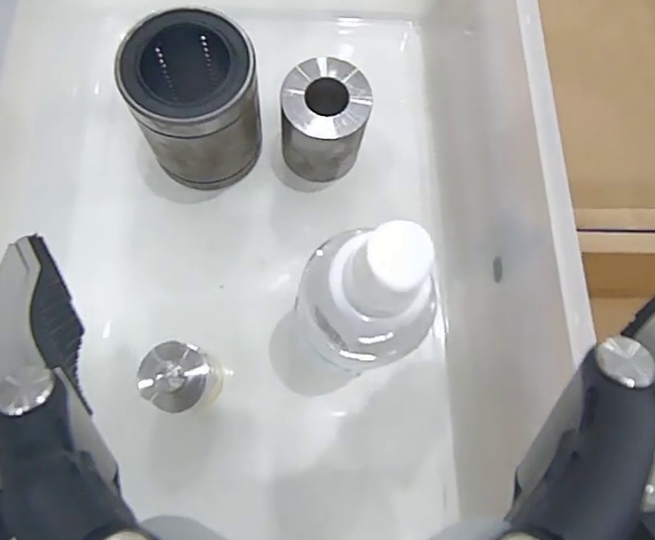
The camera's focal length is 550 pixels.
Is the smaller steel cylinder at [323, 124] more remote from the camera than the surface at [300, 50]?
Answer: No
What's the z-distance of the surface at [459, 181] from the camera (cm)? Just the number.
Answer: 25.0
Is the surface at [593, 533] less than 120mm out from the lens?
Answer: Yes
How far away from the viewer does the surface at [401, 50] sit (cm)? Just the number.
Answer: 28.3
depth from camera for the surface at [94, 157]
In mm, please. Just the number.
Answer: 261
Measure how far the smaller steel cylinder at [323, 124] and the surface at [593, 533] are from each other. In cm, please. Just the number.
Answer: 17.7
